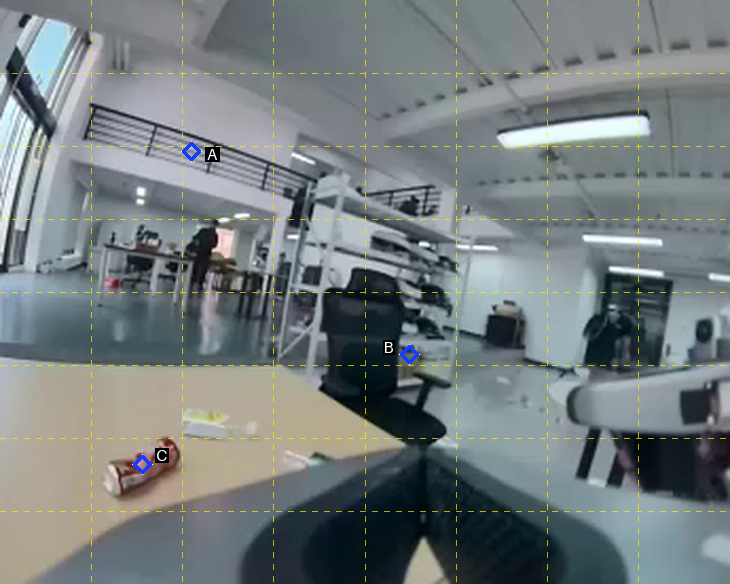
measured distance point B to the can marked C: 2.88 m
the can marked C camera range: 0.42 m
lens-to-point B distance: 3.16 m
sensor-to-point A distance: 6.07 m
